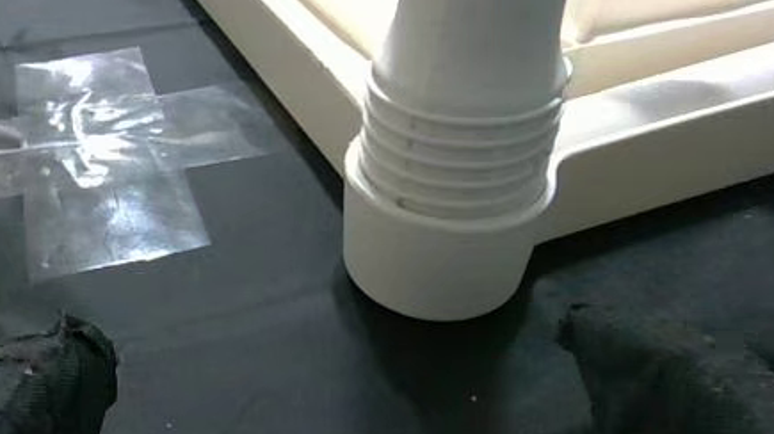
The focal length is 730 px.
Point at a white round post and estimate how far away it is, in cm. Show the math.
Location: (449, 194)
Edge pixels: (375, 63), (562, 90)
Span in the image = √((562 - 375)² + (90 - 63)²) = 189 px
Actual span ≈ 4.3 cm
Depth = focal length × actual span / span in the image = 730 × 4.3 / 189 = 16.6 cm
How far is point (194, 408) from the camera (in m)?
0.181
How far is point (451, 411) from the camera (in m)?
0.181
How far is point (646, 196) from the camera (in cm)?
22.6
